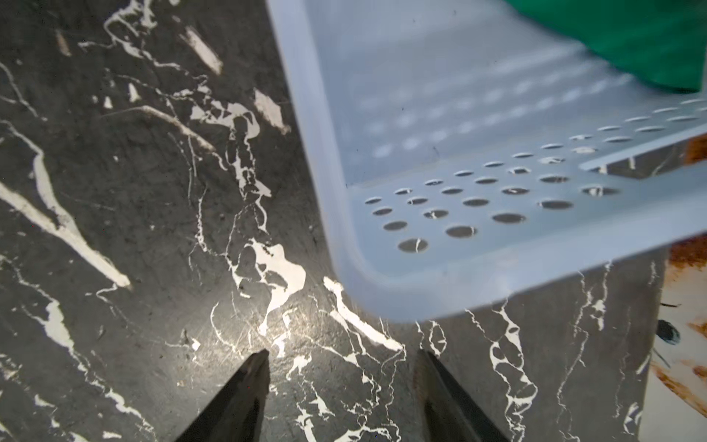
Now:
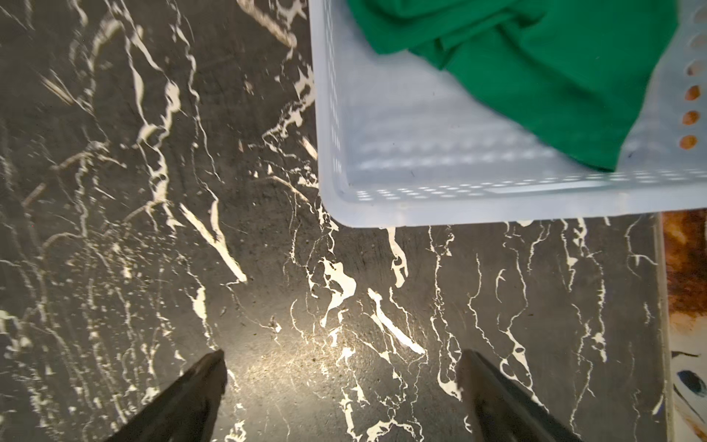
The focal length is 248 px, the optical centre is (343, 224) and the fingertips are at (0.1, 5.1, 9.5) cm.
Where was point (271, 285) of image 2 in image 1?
[172, 287]
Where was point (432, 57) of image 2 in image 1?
out of view
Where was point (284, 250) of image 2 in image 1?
[185, 233]
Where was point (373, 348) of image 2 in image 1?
[335, 352]
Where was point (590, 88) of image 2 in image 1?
out of view
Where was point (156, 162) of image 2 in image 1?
out of view
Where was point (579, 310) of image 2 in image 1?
[583, 277]
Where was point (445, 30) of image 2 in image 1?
out of view
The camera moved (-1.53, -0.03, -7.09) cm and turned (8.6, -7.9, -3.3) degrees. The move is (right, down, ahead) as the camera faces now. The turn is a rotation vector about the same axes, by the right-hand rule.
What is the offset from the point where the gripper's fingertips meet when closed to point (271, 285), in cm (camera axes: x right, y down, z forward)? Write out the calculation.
In image 1: (172, 287)
Lens distortion: small
Without the rotation = (172, 287) rotated by (-8.6, 7.9, 3.3) degrees = (208, 313)
Shift in x = 208 - 271 = -63 px
Pixels from centre = 208 - 343 = -135 px
Depth = (focal length · move right - pixels from centre · move ahead) / shift = (248 · (-1.53) - (-135) · (-7.09)) / (-63) = (-379.44 - 957.15) / (-63) = -1336.59 / (-63) = 21.2 cm
Right of the camera ≈ -6.2 cm
Down from the camera ≈ 4.9 cm
Offset = (right, down, depth) - fingertips = (-6.2, 4.9, 21.2) - (0.1, 5.1, 9.5) = (-6.3, -0.2, 11.7) cm
Between the fingers? no
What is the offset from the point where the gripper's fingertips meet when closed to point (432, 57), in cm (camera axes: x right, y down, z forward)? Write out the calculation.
In image 1: out of view, so can't triangulate
Depth by eye ≈ 17.9 cm
Right of the camera ≈ 6.5 cm
Down from the camera ≈ -11.2 cm
Offset = (right, down, depth) - fingertips = (6.5, -11.2, 17.9) - (0.1, 5.1, 9.5) = (6.4, -16.3, 8.4) cm
Between the fingers? no
